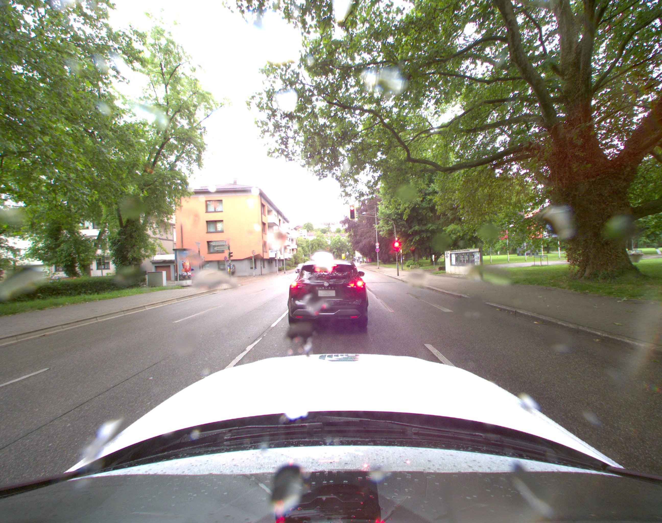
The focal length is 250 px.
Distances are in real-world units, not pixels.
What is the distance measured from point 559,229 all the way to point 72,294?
23677 millimetres

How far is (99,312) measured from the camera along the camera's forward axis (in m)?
8.72

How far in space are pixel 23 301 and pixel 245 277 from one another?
21.9 metres

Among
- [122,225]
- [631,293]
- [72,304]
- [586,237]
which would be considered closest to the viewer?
[631,293]

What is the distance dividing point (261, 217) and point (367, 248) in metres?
29.6

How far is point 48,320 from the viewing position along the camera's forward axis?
25.3ft

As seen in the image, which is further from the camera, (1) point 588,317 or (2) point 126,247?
(2) point 126,247

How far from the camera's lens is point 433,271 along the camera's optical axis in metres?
25.7

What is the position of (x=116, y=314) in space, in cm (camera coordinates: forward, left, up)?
(888, 786, -192)

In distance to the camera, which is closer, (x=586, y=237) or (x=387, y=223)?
(x=586, y=237)

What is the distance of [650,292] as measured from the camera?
6741 mm

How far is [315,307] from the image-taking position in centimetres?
517

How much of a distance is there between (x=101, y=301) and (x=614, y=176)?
2166 centimetres

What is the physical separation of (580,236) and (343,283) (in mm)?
10156

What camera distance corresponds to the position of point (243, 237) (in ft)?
111

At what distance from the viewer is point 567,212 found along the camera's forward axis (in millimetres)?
8908

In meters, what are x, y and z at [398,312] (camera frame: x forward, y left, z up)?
(7.45, -1.90, -1.55)

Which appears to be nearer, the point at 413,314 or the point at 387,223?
the point at 413,314

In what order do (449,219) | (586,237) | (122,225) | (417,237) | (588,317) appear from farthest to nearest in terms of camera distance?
(417,237)
(449,219)
(122,225)
(586,237)
(588,317)

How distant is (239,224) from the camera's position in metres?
33.8

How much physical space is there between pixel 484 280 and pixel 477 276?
1.24 m

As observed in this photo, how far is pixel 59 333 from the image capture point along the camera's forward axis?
22.2 ft

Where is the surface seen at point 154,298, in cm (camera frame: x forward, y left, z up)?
(1209, 886, -186)
